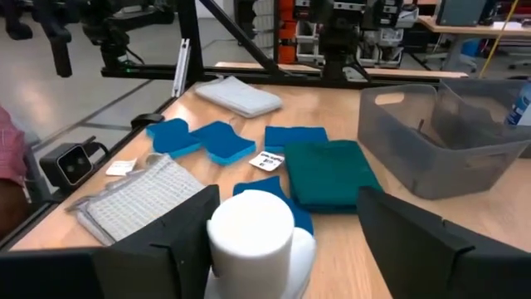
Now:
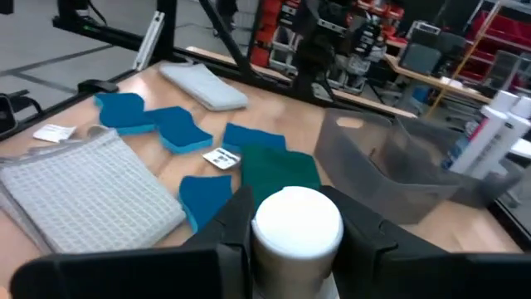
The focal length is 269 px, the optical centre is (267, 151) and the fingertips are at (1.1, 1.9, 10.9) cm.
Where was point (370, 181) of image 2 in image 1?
[423, 154]
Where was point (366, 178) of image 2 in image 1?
[417, 152]
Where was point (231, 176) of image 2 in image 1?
[279, 176]
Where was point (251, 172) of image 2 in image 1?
[297, 169]
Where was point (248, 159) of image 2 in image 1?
[291, 157]
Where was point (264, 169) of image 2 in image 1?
[309, 164]
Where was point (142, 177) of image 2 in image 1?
[198, 192]
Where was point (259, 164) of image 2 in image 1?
[303, 160]
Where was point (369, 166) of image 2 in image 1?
[418, 139]
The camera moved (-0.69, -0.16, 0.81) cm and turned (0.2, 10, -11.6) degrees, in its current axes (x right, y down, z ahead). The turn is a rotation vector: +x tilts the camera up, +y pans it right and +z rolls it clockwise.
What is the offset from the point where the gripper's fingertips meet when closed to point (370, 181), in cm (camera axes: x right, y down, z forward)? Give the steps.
Match in image 1: (423, 154)
Lens distortion: small
With the camera's turn undone = (423, 154) rotated by (-0.2, -10, 11.6) degrees = (362, 179)
Shift in x = 362 − 370 = -8 px, too small to triangulate
Estimated depth ≈ 33.6 cm
Right of the camera = (x − centre x) × depth ÷ focal length = (370 − 267) × 33.6 ÷ 269 = 12.9 cm
Down from the camera = (y − centre y) × depth ÷ focal length = (181 − 151) × 33.6 ÷ 269 = 3.7 cm
From the fingertips = (right, down, depth) − fingertips = (12.9, 3.7, 33.6) − (1.1, 1.9, 10.9) = (11.8, 1.8, 22.7) cm
Between the fingers? no
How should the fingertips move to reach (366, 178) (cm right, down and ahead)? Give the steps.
Match in image 1: (417, 152)
Lens distortion: small
With the camera's turn undone = (417, 152) rotated by (-0.2, -10, 11.6) degrees = (358, 176)
Shift in x = 358 − 366 = -8 px, too small to triangulate
Estimated depth ≈ 34.2 cm
Right of the camera ≈ 12.7 cm
Down from the camera ≈ 3.6 cm
From the fingertips = (right, down, depth) − fingertips = (12.7, 3.6, 34.2) − (1.1, 1.9, 10.9) = (11.6, 1.7, 23.3) cm
Between the fingers? no
